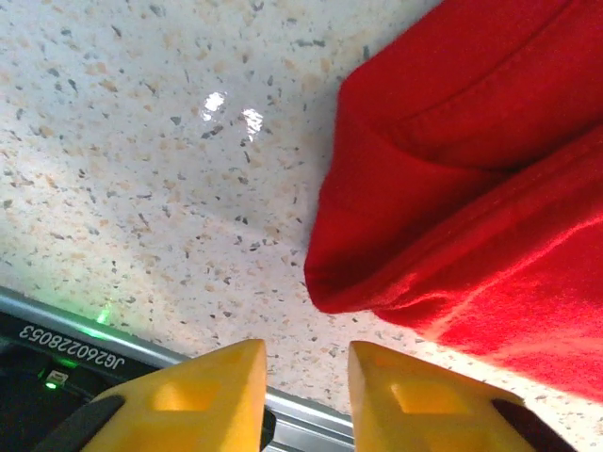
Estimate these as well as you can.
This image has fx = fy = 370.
Would the red shirt near (452, 188) get closer to the centre if the camera's view shifted left?
[1] yes
[2] no
Answer: 2
In the camera's view, would moving the gripper a little to the right bring it sideways nearer to the metal rail near (107, 336)?
[1] yes
[2] no
Answer: 2
Ignoring the half of the frame that the metal rail near (107, 336) is missing from, which half remains to look at, right or left?
[1] right
[2] left
Answer: 2
